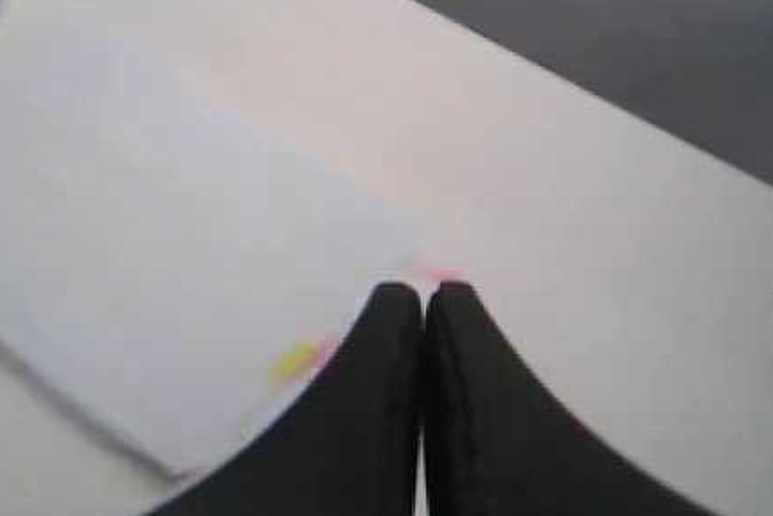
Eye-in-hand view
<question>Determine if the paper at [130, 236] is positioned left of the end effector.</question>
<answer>yep</answer>
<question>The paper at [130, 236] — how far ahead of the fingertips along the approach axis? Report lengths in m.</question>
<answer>About 0.366 m.</answer>
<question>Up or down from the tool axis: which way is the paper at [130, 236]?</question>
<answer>Down.</answer>
